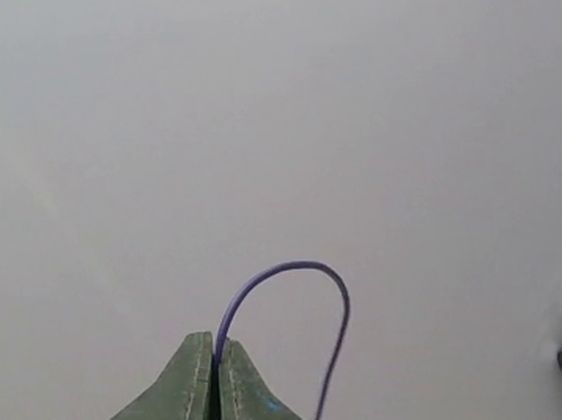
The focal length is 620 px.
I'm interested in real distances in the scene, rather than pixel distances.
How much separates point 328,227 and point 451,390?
0.736 ft

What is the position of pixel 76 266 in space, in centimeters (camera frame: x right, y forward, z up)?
(-19.5, 57.3, -5.4)

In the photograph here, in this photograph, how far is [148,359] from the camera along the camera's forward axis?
58.9 centimetres

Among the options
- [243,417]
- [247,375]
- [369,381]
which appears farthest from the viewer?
[369,381]

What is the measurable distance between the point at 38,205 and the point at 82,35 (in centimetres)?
16.2

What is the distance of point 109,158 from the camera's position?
1.896 ft

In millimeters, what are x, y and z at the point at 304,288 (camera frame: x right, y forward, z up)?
(23, 624, -80)

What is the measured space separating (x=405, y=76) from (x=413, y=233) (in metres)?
0.157

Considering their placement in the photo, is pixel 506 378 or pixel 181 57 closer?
pixel 181 57

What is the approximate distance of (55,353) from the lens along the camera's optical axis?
0.570 metres

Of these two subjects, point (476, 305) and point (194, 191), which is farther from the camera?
point (476, 305)

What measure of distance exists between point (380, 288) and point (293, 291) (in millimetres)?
91

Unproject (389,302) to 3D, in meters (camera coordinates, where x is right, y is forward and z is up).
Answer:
(0.111, 0.644, -0.097)

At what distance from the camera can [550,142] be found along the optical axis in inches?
26.75

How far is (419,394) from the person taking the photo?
2.146 ft

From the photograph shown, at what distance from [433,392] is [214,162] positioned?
335mm

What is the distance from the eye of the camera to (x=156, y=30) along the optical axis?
1.923 feet

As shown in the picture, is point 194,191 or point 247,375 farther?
point 194,191

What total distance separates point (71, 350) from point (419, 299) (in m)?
0.357

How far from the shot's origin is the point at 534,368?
68.2cm

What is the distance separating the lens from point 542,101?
0.676 metres

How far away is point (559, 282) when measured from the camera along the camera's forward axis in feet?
2.253

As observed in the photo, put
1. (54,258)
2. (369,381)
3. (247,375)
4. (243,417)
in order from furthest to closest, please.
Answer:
(369,381), (54,258), (247,375), (243,417)
